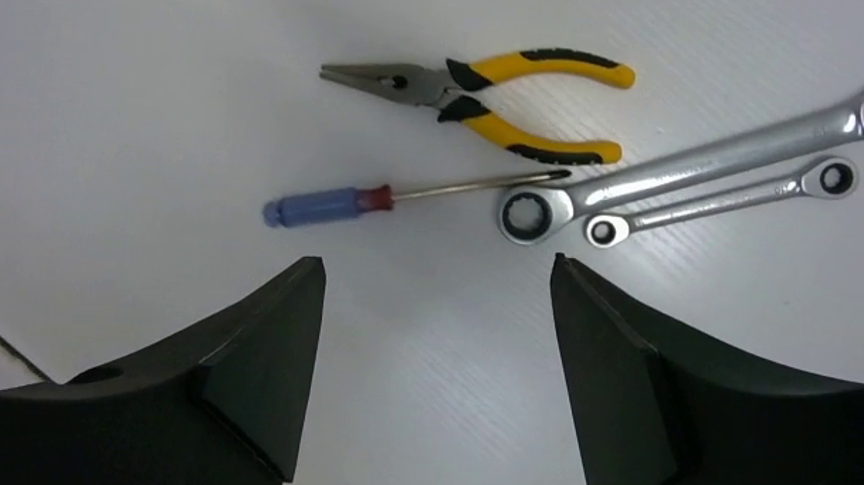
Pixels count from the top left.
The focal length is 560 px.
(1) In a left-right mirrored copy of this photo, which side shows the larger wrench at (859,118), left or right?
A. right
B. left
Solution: B.
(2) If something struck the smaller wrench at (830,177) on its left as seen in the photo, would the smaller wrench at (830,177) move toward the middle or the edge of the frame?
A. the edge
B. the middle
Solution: A.
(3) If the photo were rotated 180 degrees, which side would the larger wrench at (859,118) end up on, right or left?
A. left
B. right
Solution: A.
